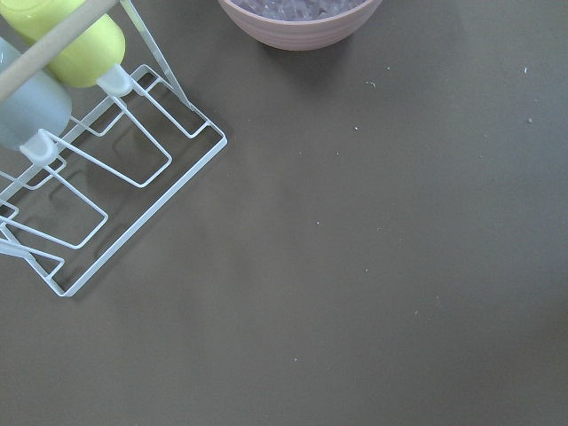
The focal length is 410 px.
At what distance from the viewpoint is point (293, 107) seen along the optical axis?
0.446 m

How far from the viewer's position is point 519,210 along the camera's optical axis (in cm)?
40.9

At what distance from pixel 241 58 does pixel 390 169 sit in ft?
0.679

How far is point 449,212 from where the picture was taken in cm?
41.2

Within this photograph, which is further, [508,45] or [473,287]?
[508,45]

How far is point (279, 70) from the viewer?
0.458 metres

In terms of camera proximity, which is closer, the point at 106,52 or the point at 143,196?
the point at 106,52

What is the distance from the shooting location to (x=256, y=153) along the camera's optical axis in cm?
43.6

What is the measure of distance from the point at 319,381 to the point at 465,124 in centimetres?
29.8

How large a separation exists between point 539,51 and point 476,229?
0.710 feet

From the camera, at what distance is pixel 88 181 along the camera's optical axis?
1.433ft

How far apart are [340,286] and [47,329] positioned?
11.39 inches

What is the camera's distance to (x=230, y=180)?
430mm

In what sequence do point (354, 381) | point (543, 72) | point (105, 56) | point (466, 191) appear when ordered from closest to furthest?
point (105, 56) < point (354, 381) < point (466, 191) < point (543, 72)

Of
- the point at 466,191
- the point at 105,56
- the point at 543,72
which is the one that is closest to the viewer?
the point at 105,56

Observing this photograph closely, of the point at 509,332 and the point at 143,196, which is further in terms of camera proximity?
the point at 143,196

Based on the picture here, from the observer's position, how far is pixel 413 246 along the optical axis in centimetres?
40.5

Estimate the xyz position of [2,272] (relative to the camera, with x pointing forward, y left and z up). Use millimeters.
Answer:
(419, 287, -58)

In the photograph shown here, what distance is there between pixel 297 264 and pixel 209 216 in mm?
103

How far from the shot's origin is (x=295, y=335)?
0.391m

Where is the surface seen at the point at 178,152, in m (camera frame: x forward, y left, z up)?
(0.440, 0.112, 0.067)

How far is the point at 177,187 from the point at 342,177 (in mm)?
171

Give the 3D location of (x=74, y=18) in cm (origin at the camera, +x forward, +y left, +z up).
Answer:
(27.5, 14.1, 13.2)
